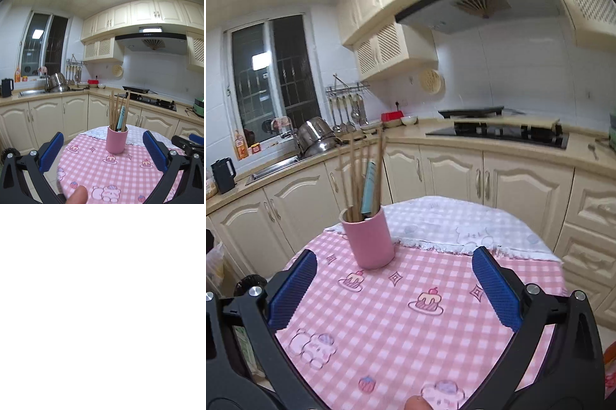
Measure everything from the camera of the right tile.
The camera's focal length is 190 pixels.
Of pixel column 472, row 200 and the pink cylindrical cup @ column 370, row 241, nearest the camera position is the pink cylindrical cup @ column 370, row 241.
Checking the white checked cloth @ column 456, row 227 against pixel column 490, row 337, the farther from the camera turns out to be the white checked cloth @ column 456, row 227.
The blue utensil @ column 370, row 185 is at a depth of 35.4 centimeters.
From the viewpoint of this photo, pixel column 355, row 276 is 34.2 centimeters away.
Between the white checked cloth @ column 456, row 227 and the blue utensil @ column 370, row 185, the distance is 21.1 centimeters.
